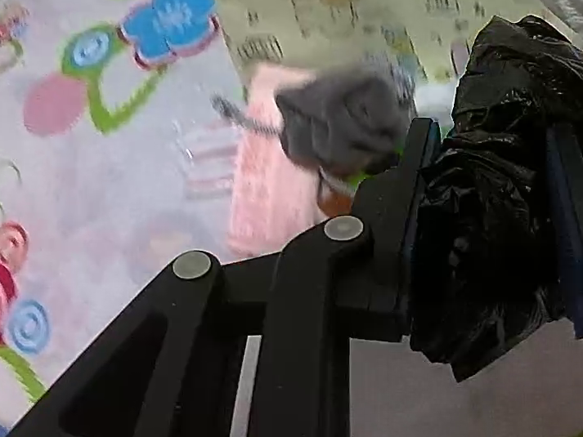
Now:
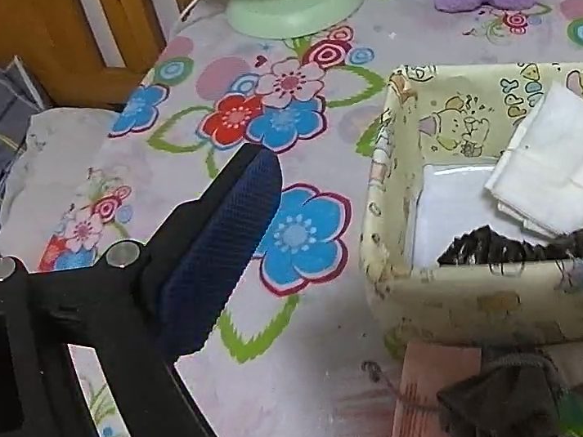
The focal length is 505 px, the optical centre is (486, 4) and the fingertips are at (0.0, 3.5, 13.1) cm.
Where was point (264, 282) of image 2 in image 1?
[136, 58]
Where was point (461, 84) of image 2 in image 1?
out of view
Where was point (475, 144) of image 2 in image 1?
out of view
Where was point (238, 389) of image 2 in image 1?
[97, 157]
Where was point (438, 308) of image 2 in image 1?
out of view
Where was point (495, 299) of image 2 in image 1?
out of view
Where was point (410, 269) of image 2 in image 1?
out of view
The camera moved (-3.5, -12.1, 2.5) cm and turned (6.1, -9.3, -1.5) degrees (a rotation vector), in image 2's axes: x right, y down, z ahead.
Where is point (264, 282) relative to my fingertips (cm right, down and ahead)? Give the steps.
In image 1: (136, 58)
Lens distortion: too large to triangulate
Depth ≈ 26.8 cm
Right of the camera ≈ -14.4 cm
Down from the camera ≈ 18.1 cm
From the fingertips = (right, down, depth) − fingertips = (-14.4, 18.1, 26.8) − (0.0, 3.5, 13.1) = (-14.4, 14.6, 13.7) cm
Between the fingers? no
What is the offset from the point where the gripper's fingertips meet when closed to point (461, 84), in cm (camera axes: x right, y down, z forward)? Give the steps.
In image 1: out of view, so can't triangulate
Depth ≈ 32.0 cm
Right of the camera = (x − centre x) × depth / focal length = (461 − 486) × 32.0 / 505 = -1.6 cm
Down from the camera = (y − centre y) × depth / focal length = (84 − 4) × 32.0 / 505 = 5.1 cm
From the fingertips = (right, down, depth) − fingertips = (-1.6, 5.1, 32.0) − (0.0, 3.5, 13.1) = (-1.6, 1.6, 18.9) cm
Between the fingers? no
